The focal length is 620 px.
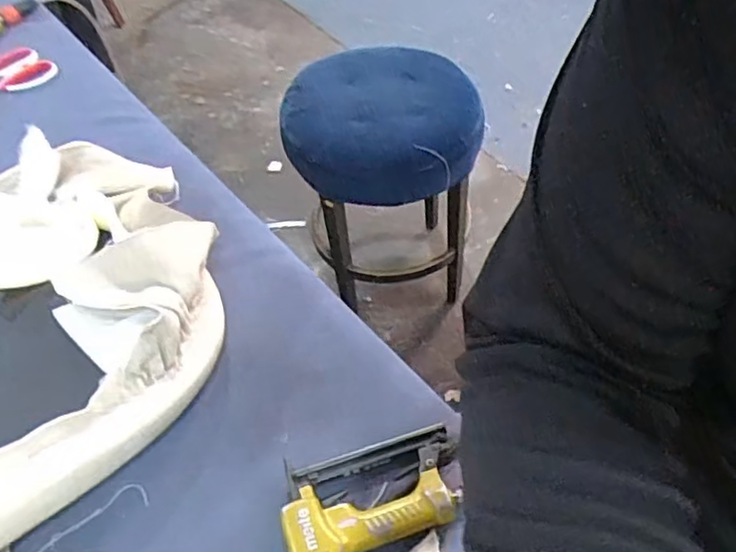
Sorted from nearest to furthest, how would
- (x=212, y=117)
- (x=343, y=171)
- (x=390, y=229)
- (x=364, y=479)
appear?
1. (x=364, y=479)
2. (x=343, y=171)
3. (x=390, y=229)
4. (x=212, y=117)

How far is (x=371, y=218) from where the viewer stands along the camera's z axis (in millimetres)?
1891

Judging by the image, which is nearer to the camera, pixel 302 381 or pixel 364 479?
pixel 364 479

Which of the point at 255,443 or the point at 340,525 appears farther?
the point at 255,443

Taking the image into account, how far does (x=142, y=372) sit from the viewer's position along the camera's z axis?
651 mm

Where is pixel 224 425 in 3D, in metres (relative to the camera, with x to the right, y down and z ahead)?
(-0.159, 0.172, 0.717)

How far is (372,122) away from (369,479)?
0.895 metres

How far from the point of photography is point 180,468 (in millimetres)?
685

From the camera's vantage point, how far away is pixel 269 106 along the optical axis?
2.486 meters

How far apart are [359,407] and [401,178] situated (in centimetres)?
71.4

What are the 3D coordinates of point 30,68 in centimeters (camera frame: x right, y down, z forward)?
(-57.1, -35.0, 120.1)

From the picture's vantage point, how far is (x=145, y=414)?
25.14 inches

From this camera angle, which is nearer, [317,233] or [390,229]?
[317,233]

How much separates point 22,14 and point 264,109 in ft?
3.919

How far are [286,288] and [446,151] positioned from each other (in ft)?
2.031

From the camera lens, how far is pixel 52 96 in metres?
1.191

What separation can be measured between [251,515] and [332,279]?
1.172 m

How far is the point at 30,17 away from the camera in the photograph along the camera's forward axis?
1321 millimetres

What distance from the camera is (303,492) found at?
0.621 m

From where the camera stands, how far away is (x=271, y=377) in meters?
0.777

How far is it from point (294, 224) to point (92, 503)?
4.669 feet

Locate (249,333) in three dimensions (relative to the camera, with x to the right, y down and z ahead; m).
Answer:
(-0.146, 0.077, 0.815)

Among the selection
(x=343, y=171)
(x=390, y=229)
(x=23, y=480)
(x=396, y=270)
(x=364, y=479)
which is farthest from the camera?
(x=390, y=229)
